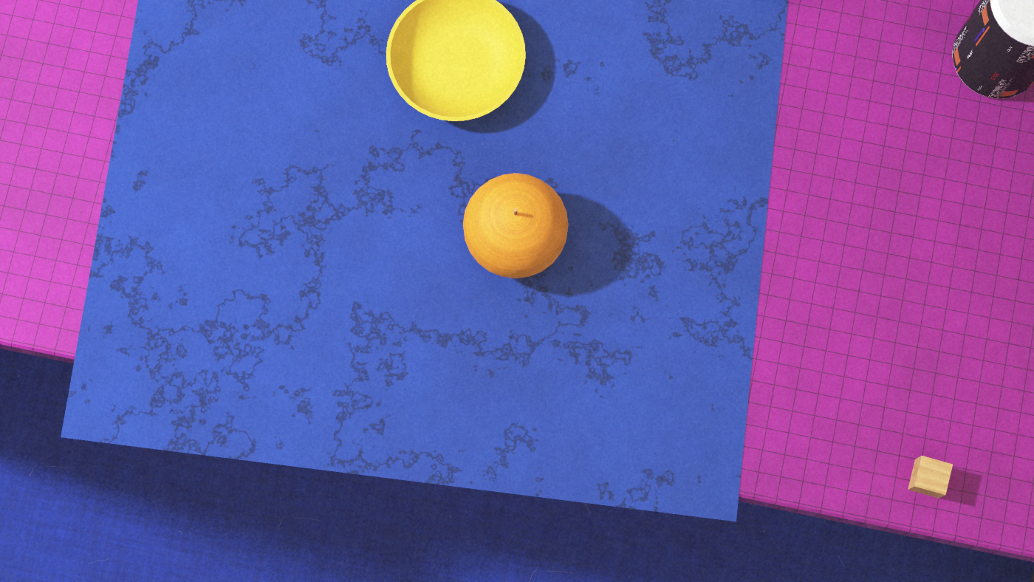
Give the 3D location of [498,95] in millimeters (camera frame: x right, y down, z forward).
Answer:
(-13, -143, 1354)

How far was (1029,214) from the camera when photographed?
53.19 inches

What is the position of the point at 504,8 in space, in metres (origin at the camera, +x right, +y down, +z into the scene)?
(-0.009, -0.207, 1.359)

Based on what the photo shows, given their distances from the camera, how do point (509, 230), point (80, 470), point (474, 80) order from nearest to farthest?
point (509, 230)
point (474, 80)
point (80, 470)

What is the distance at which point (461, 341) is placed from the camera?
1.332m

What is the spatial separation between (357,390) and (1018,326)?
47.7 centimetres

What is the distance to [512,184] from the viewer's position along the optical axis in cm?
129.1

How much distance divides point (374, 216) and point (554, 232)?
14.5 centimetres

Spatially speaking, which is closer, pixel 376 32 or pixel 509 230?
pixel 509 230

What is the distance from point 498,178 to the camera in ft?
4.275

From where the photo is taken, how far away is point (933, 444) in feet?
4.318

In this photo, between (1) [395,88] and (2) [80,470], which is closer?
(1) [395,88]

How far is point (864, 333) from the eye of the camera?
52.48 inches

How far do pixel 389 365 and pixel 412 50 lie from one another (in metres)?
0.235

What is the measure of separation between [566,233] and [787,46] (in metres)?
0.229

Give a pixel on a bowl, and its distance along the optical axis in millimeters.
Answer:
(456, 57), 1372 millimeters

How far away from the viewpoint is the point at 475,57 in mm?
1372

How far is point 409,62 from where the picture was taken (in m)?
1.367
